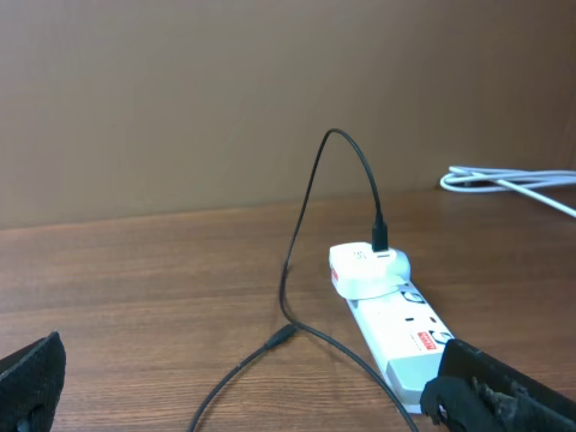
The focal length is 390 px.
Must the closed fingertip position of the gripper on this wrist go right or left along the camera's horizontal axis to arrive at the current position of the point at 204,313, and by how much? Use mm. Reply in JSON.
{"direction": "left", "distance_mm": 77}

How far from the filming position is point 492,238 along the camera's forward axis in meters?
0.51

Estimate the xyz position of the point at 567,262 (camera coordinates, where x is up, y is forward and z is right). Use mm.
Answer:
(-50, 450, 302)

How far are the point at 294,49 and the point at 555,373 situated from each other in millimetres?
464

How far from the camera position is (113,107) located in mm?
548

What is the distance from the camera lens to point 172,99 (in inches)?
21.78

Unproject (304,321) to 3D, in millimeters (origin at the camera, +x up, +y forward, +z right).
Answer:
(-102, 381, 15)

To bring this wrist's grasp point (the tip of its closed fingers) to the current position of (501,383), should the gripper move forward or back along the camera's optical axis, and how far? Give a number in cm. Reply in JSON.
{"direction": "back", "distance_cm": 1.8}

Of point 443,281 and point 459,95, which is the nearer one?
point 443,281

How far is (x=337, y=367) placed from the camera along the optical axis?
0.33 metres

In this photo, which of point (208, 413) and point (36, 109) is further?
point (36, 109)

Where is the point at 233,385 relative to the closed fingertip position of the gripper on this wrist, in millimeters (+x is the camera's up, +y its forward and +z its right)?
(-103, 218, -36)

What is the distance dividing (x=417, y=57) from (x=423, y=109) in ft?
0.26

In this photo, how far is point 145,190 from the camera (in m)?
0.61

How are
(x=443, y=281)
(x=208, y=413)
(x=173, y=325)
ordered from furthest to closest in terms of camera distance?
(x=443, y=281) → (x=173, y=325) → (x=208, y=413)

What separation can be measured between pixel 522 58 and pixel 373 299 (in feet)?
1.51

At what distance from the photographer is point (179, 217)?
60.9cm

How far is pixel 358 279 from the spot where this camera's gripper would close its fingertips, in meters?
0.27

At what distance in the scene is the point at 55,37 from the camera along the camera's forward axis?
19.62 inches

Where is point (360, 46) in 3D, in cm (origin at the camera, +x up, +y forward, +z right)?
(23.8, 55.5, 10.0)

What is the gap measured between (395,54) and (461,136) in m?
0.17

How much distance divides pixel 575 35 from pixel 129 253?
2.282 ft

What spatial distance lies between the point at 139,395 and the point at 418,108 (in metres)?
0.53

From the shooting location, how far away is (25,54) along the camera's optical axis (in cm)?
50.2

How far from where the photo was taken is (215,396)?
0.996 ft

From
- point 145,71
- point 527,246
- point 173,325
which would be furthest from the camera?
point 145,71

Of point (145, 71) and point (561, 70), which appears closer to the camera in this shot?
point (145, 71)
